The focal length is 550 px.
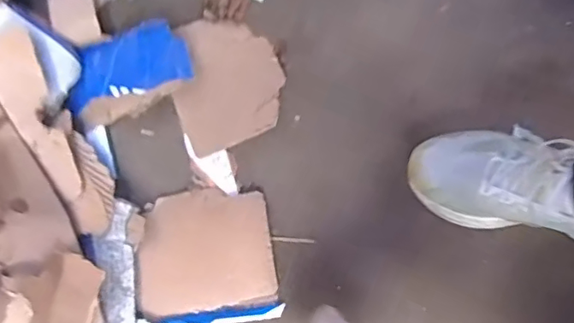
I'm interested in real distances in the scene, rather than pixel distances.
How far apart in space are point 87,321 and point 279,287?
202mm

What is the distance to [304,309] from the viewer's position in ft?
1.981

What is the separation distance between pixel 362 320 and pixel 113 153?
1.159 feet

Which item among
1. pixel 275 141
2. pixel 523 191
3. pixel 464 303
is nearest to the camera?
pixel 523 191

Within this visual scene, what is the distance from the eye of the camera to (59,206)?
0.606 metres

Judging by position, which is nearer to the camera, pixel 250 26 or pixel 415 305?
pixel 415 305

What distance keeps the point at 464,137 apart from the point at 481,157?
0.032 metres

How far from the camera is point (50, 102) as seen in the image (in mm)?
654

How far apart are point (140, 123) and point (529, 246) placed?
1.594ft

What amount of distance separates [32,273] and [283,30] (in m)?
0.396

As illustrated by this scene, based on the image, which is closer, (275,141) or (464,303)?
(464,303)

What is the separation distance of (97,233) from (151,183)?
86mm

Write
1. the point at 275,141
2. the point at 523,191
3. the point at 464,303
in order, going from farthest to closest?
the point at 275,141 > the point at 464,303 > the point at 523,191

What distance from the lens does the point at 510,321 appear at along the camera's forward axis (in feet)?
1.918

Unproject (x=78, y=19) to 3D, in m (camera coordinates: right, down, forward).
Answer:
(-0.252, -0.172, 0.703)

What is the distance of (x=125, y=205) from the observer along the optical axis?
0.636 metres

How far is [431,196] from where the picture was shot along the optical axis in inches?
23.37

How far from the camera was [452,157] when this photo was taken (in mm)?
578

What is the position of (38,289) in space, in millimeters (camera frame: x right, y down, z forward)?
(-247, 129, 567)

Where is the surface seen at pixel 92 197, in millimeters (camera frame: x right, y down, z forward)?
(-214, 42, 629)

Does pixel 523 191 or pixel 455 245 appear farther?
pixel 455 245

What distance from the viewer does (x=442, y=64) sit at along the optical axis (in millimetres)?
680

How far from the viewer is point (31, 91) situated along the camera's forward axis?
64.3 cm
